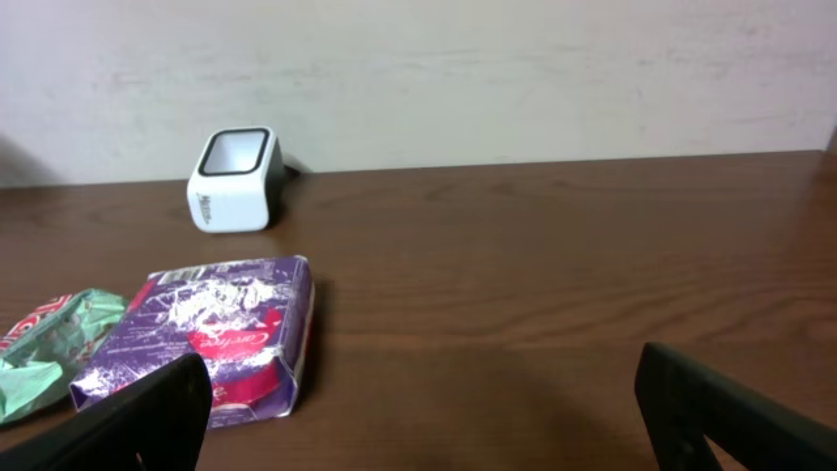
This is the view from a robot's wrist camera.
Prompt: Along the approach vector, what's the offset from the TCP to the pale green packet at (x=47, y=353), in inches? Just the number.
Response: 5.9

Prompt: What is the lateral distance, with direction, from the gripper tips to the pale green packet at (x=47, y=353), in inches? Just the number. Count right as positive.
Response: -9.7

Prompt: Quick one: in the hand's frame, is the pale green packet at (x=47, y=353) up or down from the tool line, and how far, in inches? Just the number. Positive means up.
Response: -4.7

